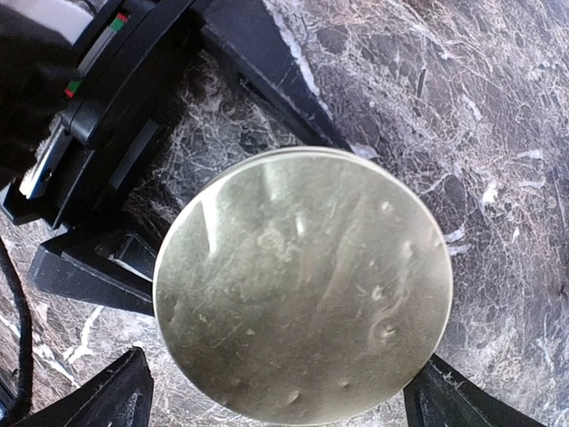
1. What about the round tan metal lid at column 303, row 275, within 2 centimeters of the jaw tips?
no
